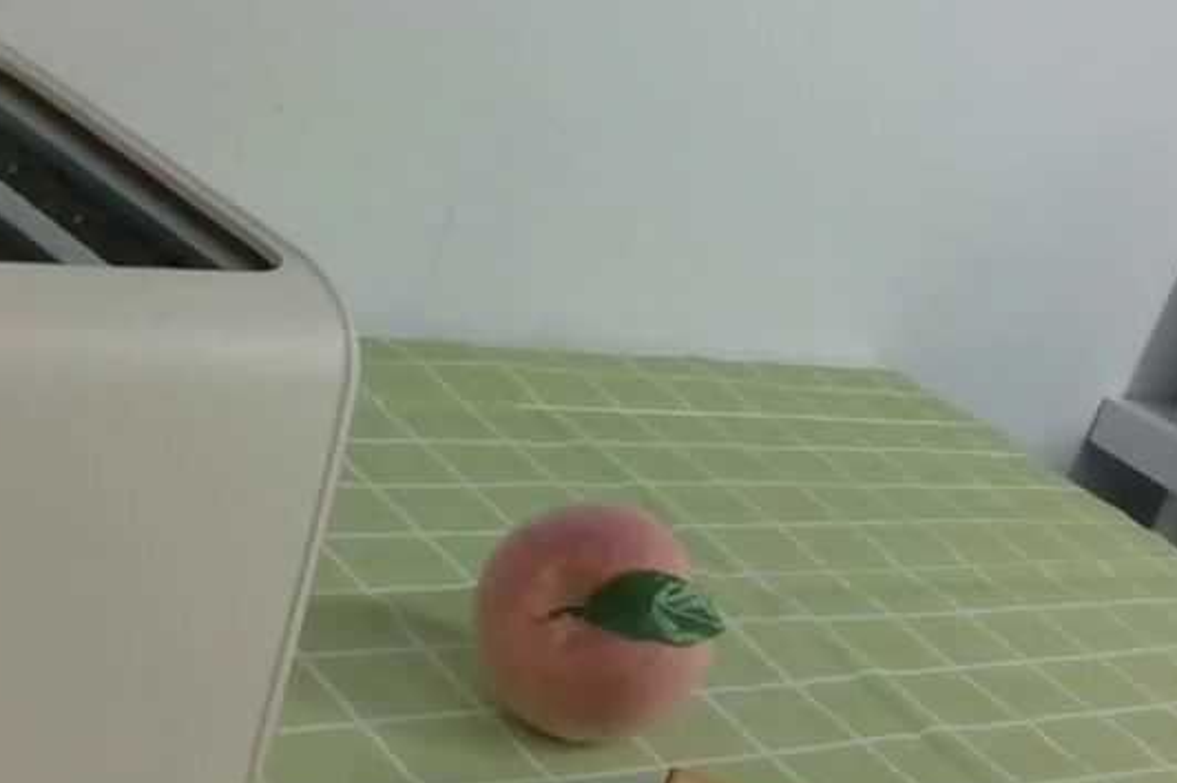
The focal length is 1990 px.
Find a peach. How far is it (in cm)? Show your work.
Pixel: (594, 618)
Opposite edges: (536, 519), (645, 724)
Apparent span = √((645 - 536)² + (724 - 519)²) = 232 px
Physical span ≈ 7.4 cm
Depth = focal length · physical span / apparent span = 1990 · 7.4 / 232 = 63.5 cm
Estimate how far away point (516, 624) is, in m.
0.629
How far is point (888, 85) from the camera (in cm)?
111.5
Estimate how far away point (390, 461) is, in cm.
81.9
